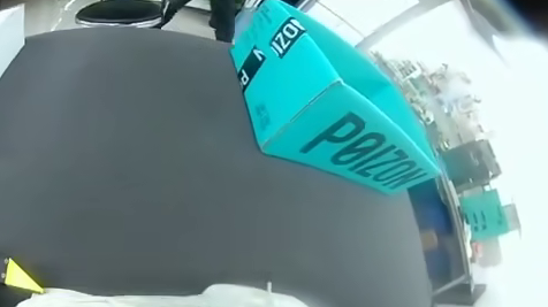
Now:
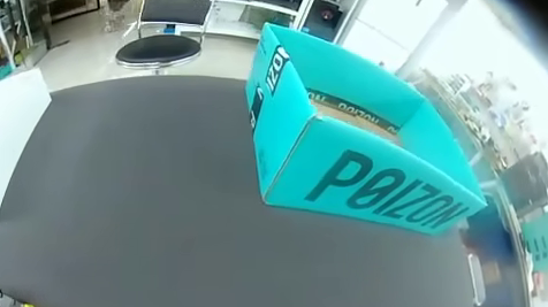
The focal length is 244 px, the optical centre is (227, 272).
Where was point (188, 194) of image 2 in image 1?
[189, 138]
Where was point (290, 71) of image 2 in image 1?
[307, 40]
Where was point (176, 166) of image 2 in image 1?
[174, 111]
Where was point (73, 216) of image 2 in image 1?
[59, 157]
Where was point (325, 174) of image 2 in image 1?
[324, 130]
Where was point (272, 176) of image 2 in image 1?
[276, 128]
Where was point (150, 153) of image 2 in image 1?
[144, 97]
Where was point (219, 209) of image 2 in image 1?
[221, 154]
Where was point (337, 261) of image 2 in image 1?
[323, 209]
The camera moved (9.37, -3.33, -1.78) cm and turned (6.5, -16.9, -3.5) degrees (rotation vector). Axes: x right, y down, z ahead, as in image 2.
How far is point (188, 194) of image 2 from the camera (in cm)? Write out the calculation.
In image 1: (189, 138)
Lens distortion: too large to triangulate
Depth by eye ~ 29.6 cm
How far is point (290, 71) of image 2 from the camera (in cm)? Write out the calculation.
In image 1: (307, 40)
Lens distortion: too large to triangulate
Depth by eye ~ 17.9 cm
